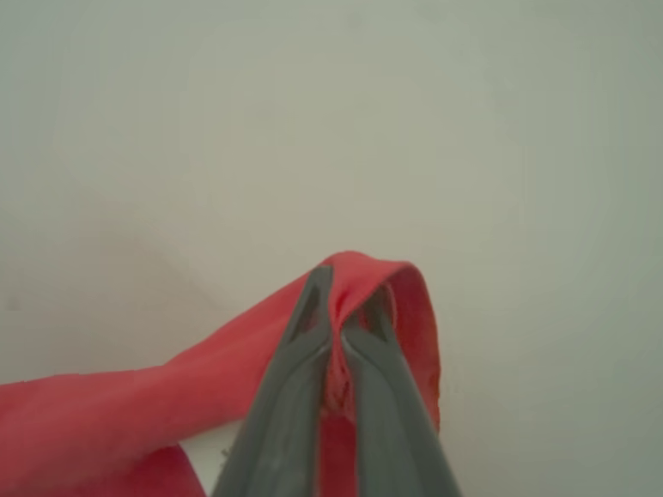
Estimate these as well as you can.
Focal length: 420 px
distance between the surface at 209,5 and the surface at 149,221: 17 cm.
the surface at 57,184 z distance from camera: 35 cm.
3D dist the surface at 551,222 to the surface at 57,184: 37 cm.
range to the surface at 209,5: 32 cm.
